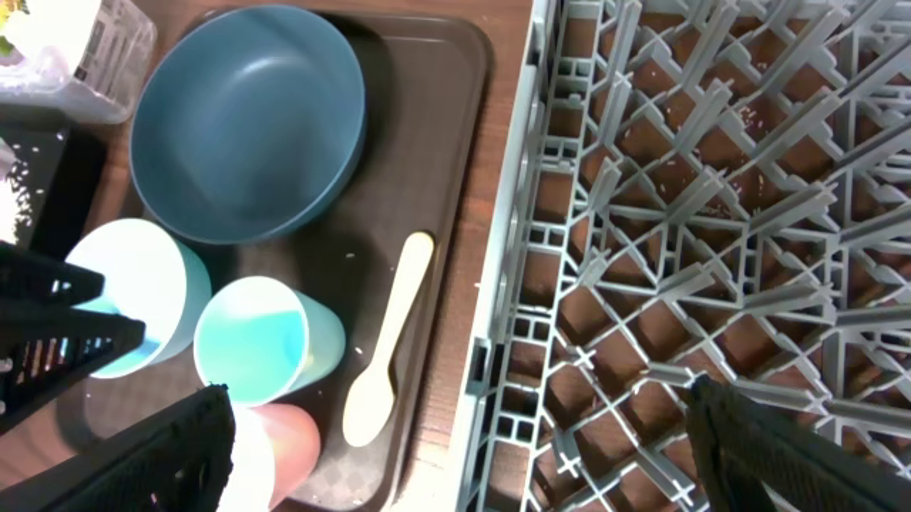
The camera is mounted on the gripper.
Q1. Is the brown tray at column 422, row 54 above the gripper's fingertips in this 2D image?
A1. Yes.

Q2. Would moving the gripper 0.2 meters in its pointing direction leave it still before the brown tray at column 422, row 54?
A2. Yes.

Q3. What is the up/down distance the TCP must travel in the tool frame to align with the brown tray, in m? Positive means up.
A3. 0.062

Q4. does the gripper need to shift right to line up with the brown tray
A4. No.

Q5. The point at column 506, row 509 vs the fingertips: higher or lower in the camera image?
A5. Lower.

